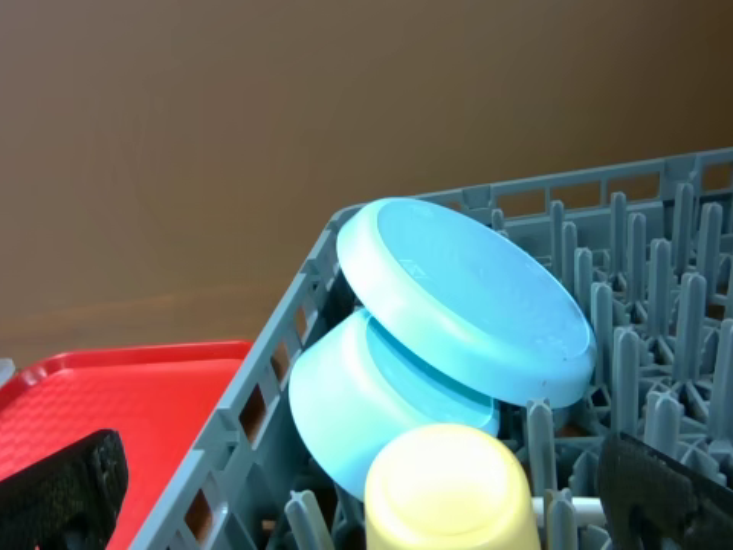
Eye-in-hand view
From where the picture was taken, the surface at (536, 420) is about 24 centimetres away.
Of the two, the surface at (310, 242) and the surface at (393, 89), the one nearest the camera is the surface at (393, 89).
In this image, the depth of the surface at (37, 517) is roughly 7 centimetres.
Between the surface at (613, 462) and the surface at (675, 240), the one lying at greater depth is the surface at (675, 240).
The z-distance from the camera to the surface at (477, 92) is 55 centimetres.
